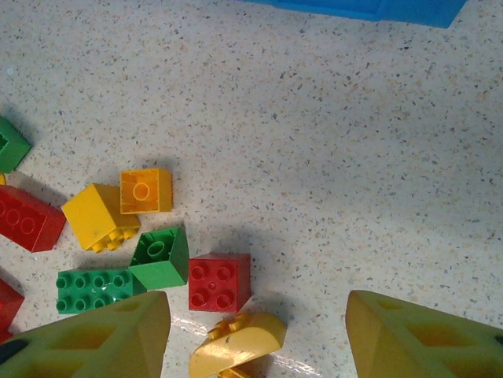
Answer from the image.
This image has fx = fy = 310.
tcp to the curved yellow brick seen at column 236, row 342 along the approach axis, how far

60 millimetres along the approach axis.

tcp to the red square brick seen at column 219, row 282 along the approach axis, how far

76 millimetres along the approach axis.

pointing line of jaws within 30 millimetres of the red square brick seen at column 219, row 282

No.

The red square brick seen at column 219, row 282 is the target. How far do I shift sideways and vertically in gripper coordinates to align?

To line the gripper up with the red square brick seen at column 219, row 282 in its own frame, it should move 22 millimetres to the left and 60 millimetres down.

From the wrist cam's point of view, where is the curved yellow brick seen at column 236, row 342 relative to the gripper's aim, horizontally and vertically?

Slide 12 millimetres to the left and 94 millimetres down.

